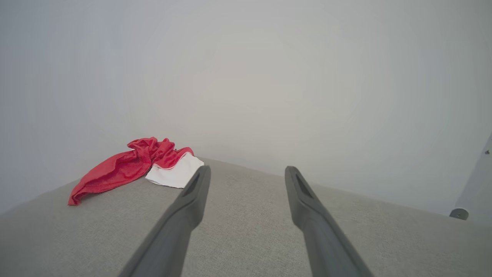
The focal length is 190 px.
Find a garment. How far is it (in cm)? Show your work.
Location: (173, 177)
Edges: (160, 185), (188, 152)
Size in the image = sqrt((188 - 160)^2 + (185 - 152)^2) = 43 px
True size: about 9.8 cm
Distance from the camera = focal length * true size / size in the image = 190 * 9.8 / 43 = 43.3 cm
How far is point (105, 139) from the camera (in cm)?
94.3
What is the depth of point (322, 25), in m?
0.49
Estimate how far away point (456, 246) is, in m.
0.28
